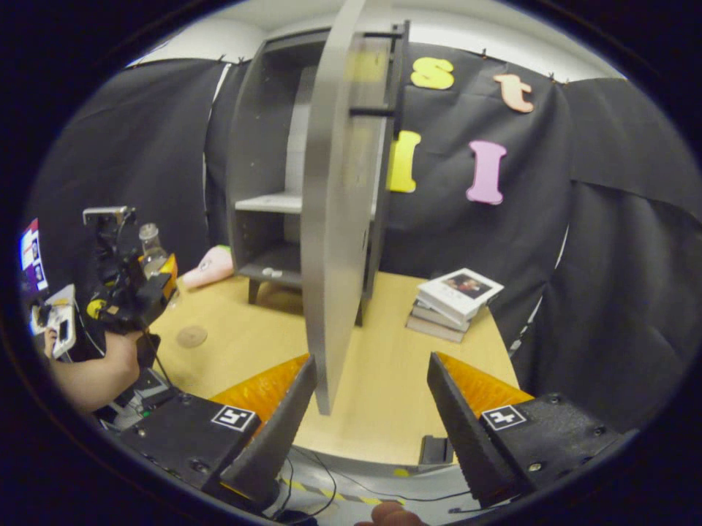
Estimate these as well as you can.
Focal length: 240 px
Estimate how far from the lens the surface at (466,151) is. Measure in cm. Round it. Answer: It's about 70 cm away.
Give me the difference in range between the surface at (251,120) and the surface at (354,413), the first being farther. Measure in cm. Round it. Answer: The surface at (251,120) is farther by 12 cm.
Please give distance of the surface at (550,220) from the surface at (394,324). Measure in cm. Round it. Answer: About 78 cm, straight-line.
Report the depth value at the surface at (394,324). Measure in cm. Round it. Answer: About 61 cm.
depth from camera for the surface at (550,220)
Measure in cm. Round it. Answer: I'd say 67 cm.
depth check: the surface at (238,328) beyond the surface at (404,191)? Yes or no? Answer: No
